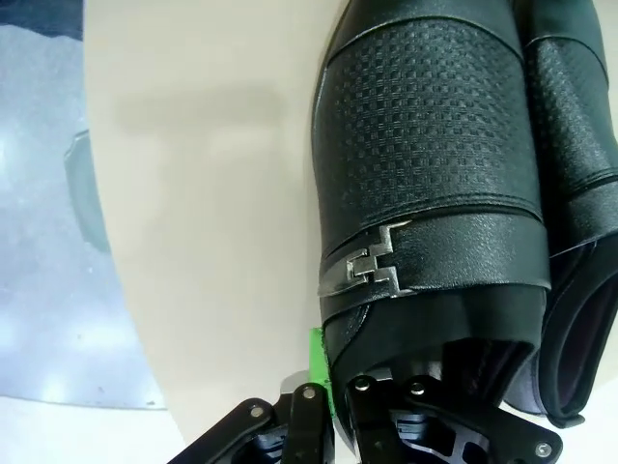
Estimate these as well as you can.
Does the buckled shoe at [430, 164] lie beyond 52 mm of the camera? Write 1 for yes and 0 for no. 1
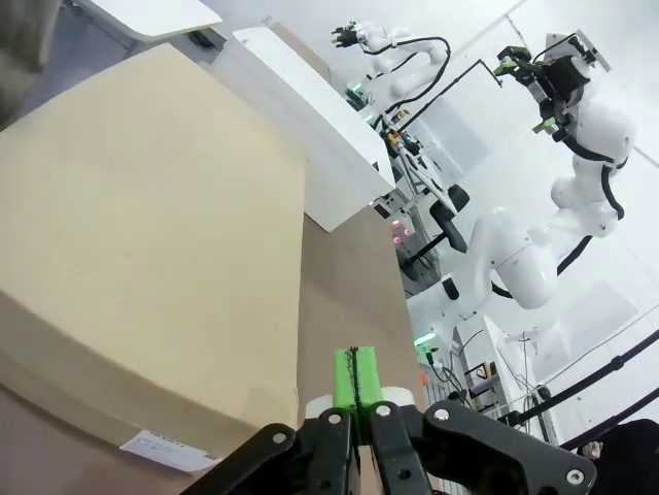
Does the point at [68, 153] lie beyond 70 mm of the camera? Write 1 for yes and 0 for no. 1
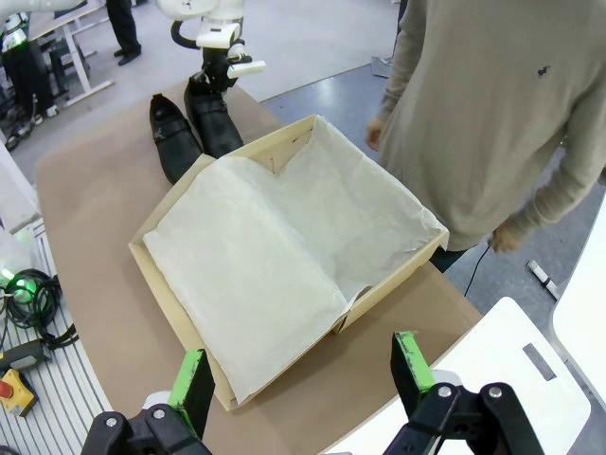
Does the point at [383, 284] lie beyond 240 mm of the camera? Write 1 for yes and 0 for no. 1
